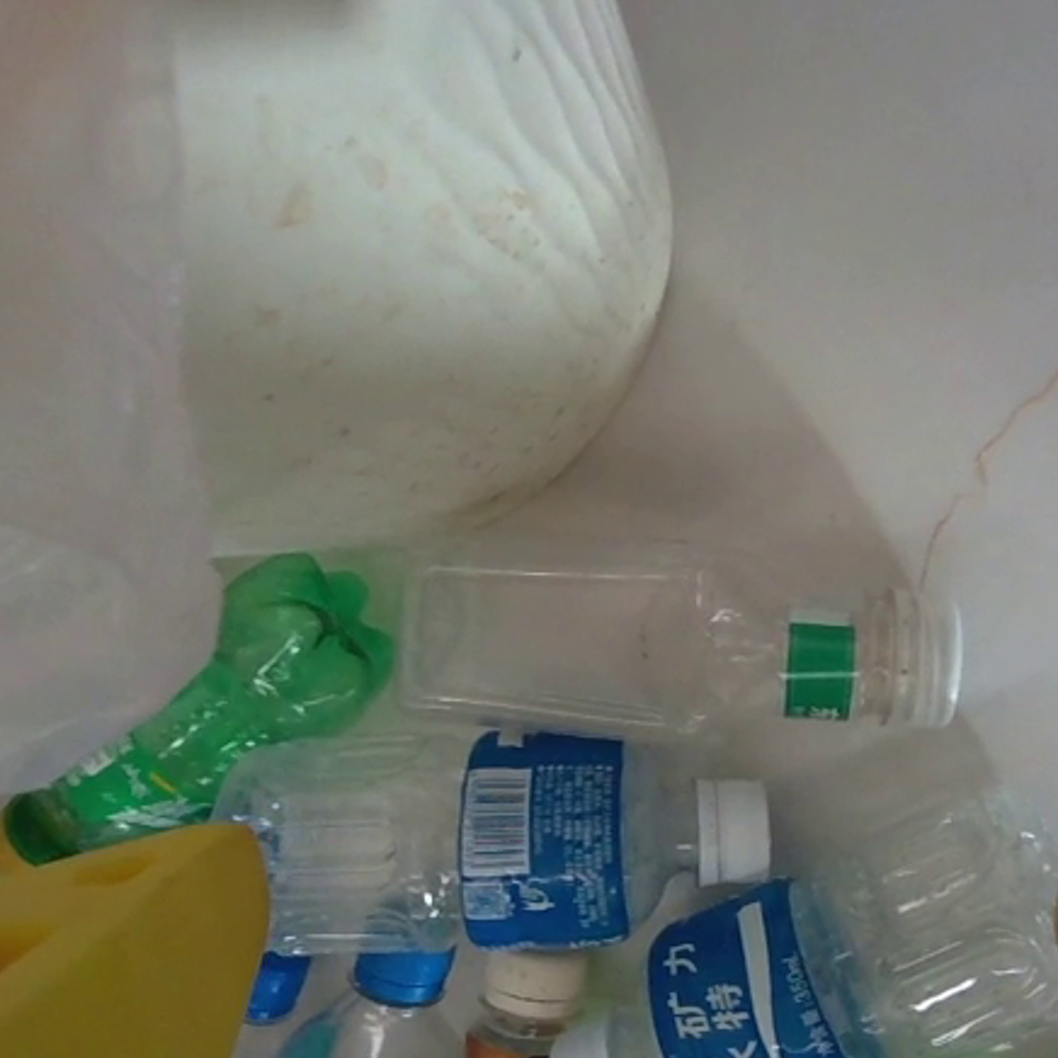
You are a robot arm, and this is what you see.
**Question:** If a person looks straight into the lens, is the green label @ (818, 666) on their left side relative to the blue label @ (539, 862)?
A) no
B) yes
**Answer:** B)

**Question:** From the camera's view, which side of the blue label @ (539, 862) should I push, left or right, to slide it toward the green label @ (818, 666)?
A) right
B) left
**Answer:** B)

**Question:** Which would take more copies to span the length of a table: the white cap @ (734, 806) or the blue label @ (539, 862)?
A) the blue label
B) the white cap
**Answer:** B)

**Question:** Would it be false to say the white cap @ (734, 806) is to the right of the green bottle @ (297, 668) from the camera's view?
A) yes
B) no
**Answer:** B)

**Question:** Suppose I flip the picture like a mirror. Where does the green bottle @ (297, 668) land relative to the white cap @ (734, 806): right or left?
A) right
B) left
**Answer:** A)

